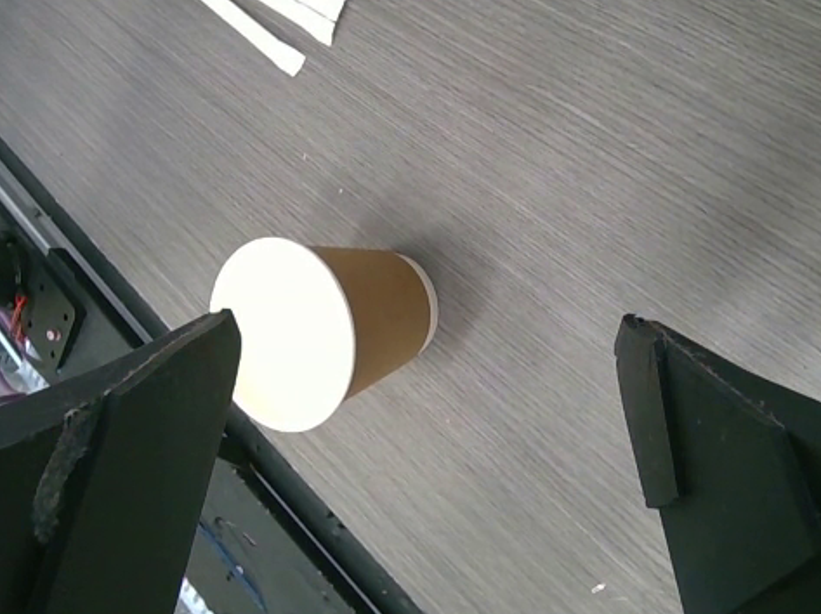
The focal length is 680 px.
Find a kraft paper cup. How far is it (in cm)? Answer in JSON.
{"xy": [330, 320], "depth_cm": 28.8}
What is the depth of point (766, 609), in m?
0.087
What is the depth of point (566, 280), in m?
0.330
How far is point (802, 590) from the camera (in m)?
0.078
